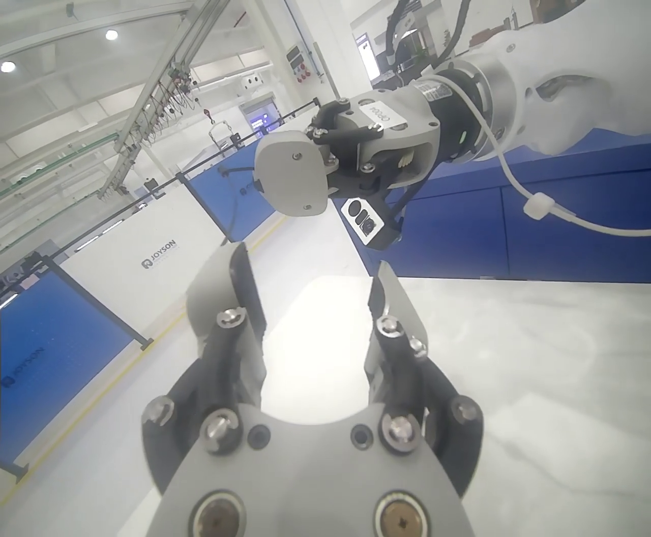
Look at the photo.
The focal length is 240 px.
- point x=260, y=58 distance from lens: 4.683 m
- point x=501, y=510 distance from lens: 0.178 m
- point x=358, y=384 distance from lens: 0.331 m
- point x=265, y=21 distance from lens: 3.599 m
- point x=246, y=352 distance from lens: 0.079 m
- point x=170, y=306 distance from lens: 2.688 m
